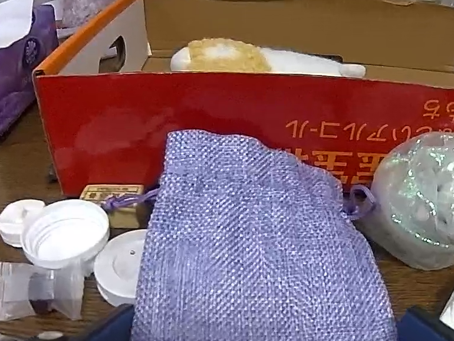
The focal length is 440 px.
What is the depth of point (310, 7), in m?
0.383
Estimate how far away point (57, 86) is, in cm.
18.0
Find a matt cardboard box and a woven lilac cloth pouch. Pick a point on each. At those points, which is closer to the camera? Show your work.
Matt cardboard box: at (450, 69), depth ≈ 41.9 cm
Woven lilac cloth pouch: at (263, 314), depth ≈ 15.3 cm
Depths: 15.3 < 41.9
Answer: woven lilac cloth pouch
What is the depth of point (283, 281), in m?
0.163
